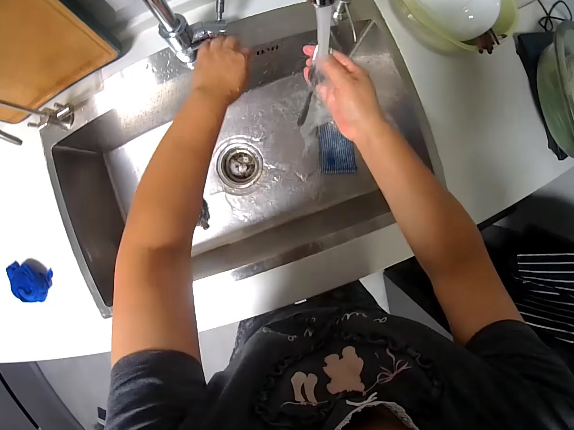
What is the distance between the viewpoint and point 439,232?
11.55 inches

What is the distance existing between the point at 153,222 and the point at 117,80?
0.548 metres

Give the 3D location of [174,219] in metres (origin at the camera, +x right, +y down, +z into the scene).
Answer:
(-0.100, 0.005, 0.248)

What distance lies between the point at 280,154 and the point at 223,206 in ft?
0.600

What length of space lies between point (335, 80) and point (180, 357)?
12.80 inches

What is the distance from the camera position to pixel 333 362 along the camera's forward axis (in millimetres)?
294

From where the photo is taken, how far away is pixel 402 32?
44.6cm

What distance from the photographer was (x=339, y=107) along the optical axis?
1.090 ft

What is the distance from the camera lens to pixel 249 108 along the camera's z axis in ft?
2.168

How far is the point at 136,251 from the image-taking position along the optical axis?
8.87 inches

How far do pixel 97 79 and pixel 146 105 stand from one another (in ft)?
0.398

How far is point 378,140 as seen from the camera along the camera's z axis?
0.321 m

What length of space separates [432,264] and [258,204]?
45.9 cm

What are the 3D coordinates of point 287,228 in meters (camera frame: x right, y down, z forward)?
(0.001, 0.032, 0.706)

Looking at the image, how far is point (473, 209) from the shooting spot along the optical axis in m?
0.512

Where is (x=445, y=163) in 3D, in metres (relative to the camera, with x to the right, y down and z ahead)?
(0.303, -0.095, 0.493)

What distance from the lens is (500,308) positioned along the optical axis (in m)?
0.223

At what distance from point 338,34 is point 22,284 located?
0.955 meters
